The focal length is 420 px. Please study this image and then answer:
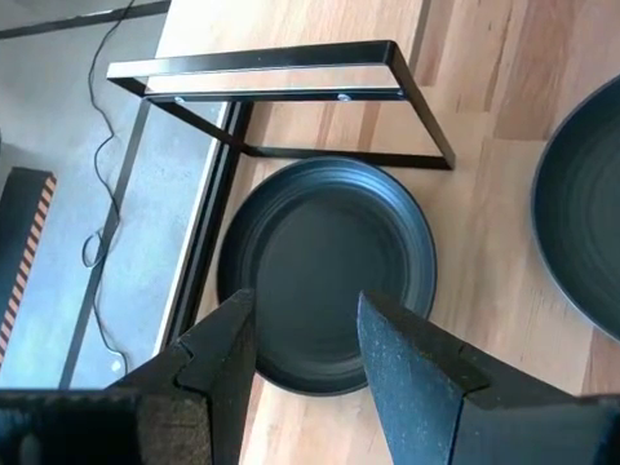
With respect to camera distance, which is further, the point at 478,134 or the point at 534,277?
the point at 478,134

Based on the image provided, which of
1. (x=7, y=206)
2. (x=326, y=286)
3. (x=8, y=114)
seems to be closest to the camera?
(x=326, y=286)

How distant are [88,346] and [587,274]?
1.88 m

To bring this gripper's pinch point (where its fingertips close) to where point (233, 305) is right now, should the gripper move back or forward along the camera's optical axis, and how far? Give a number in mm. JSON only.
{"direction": "back", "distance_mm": 19}

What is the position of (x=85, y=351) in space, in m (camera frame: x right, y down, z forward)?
(-0.963, 0.513, 1.709)

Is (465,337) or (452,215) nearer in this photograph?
(465,337)

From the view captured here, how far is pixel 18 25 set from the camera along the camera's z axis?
265.4 cm

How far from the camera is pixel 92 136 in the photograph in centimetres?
200.9

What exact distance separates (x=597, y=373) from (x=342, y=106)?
284 mm

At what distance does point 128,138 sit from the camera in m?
1.88

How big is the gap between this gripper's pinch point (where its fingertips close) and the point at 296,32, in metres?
0.20

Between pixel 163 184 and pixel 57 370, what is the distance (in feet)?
3.19

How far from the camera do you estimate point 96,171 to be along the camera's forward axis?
1.93 metres

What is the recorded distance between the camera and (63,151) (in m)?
2.10

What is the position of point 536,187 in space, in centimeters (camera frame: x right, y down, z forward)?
(14.8, -2.9, 28.8)

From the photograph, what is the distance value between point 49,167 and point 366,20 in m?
2.39

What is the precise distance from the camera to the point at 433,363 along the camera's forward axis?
0.07 m

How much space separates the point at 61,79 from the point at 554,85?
262.4 cm

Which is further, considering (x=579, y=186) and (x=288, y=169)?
(x=288, y=169)

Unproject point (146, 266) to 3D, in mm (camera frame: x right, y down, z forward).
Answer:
(-666, 139, 1649)

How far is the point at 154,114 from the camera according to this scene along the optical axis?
1827 millimetres

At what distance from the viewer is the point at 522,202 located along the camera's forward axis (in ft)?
1.03

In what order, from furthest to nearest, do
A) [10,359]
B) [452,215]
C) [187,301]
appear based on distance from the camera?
[10,359] > [187,301] > [452,215]

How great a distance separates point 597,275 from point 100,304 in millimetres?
1840

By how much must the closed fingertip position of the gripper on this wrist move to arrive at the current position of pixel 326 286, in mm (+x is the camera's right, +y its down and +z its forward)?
(12, 26, 254)

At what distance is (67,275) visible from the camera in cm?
186.6

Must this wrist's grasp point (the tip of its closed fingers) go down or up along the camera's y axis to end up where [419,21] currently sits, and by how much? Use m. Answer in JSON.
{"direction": "up", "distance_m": 0.127}
